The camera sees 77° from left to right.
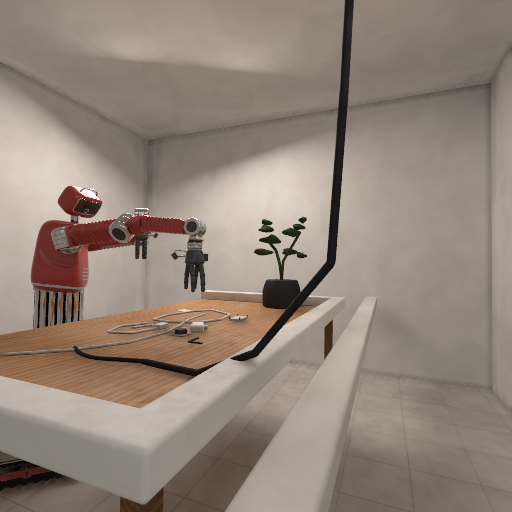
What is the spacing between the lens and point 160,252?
3902 mm

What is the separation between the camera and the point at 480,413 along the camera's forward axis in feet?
7.149

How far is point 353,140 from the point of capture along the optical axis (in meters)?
3.077

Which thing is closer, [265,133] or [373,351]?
[373,351]

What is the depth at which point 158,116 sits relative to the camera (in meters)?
3.375

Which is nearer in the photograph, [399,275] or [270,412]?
[270,412]

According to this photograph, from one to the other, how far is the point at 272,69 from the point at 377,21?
820mm

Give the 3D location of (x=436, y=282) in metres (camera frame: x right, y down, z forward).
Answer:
(1.573, 0.231, 2.774)

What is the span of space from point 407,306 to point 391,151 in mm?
1426

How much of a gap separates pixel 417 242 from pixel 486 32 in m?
1.545

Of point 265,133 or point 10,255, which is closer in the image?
point 10,255

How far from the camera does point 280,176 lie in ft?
10.979

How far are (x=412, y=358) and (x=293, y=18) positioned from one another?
2.792 meters

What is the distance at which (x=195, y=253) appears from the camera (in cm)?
122.2

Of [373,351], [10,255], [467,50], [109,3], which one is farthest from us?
[373,351]

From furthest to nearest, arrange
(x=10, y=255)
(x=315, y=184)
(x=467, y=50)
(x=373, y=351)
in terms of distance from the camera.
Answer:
(x=315, y=184)
(x=373, y=351)
(x=10, y=255)
(x=467, y=50)

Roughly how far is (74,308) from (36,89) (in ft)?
7.431

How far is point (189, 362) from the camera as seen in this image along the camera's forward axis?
82.2 cm

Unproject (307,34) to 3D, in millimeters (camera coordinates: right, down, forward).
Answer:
(347, -1492, 2144)

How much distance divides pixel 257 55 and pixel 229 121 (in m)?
1.141

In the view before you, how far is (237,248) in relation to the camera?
138.16 inches

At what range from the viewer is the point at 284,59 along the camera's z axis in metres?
2.408

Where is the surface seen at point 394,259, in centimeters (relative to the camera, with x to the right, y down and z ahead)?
(126.5, 3.2, 290.7)
